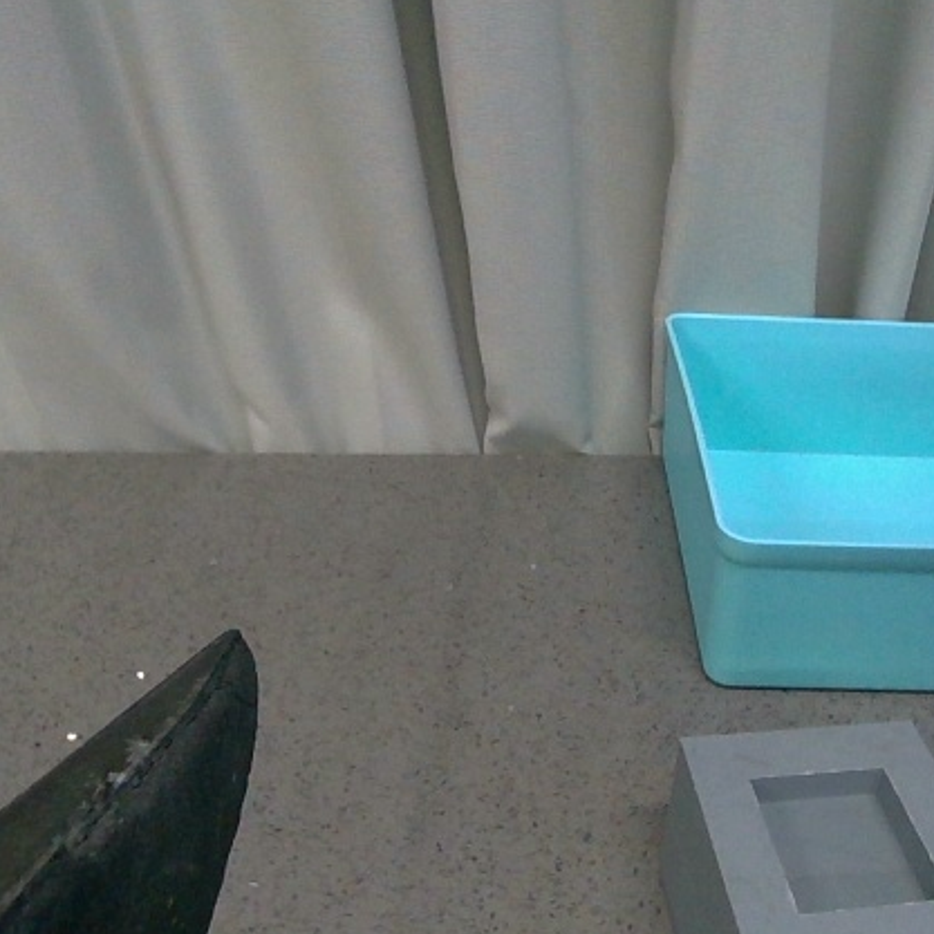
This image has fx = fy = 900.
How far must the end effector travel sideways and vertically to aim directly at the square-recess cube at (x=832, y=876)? I'd say 8.9 cm right and 19.4 cm down.
